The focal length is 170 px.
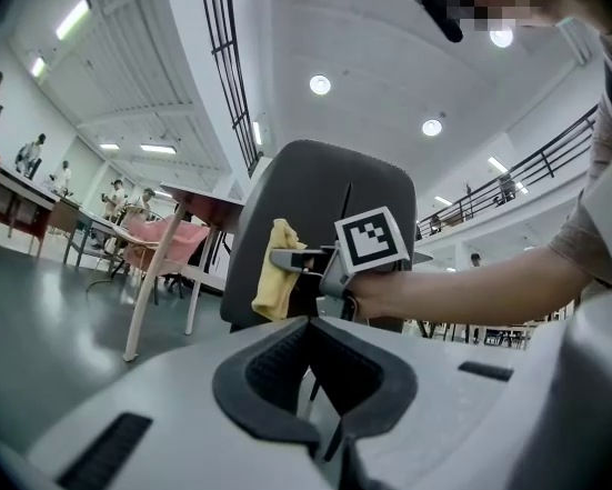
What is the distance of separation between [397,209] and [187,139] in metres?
4.145

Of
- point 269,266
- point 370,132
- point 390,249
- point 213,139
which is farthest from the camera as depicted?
point 370,132

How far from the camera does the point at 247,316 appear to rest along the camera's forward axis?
292mm

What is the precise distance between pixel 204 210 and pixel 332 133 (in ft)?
21.233

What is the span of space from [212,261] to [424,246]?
5.853m

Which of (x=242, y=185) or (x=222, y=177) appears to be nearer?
(x=222, y=177)

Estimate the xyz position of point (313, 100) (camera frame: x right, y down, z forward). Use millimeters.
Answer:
(236, -4648, 4344)

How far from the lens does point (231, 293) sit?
0.965 feet

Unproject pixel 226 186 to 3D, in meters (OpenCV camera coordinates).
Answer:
(-1.650, -1.202, 3.149)

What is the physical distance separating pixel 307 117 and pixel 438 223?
5975 millimetres

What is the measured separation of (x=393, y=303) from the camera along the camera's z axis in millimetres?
174

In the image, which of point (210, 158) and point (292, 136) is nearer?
point (210, 158)

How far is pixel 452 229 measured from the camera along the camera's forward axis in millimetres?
3650

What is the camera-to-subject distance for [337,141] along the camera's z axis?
5.859 metres

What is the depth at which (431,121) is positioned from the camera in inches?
115.89

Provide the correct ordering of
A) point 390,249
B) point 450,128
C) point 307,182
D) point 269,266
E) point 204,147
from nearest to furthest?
point 390,249
point 269,266
point 307,182
point 204,147
point 450,128

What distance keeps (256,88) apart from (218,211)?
15.152ft

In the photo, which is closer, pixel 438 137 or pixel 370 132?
pixel 438 137

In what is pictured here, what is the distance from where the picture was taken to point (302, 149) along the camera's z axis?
31.0 cm

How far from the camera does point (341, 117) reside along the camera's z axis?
4729mm

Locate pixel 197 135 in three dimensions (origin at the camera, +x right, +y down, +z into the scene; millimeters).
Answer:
(-2126, -2114, 2551)

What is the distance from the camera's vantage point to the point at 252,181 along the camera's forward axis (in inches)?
166.19

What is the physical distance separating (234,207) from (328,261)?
487 millimetres
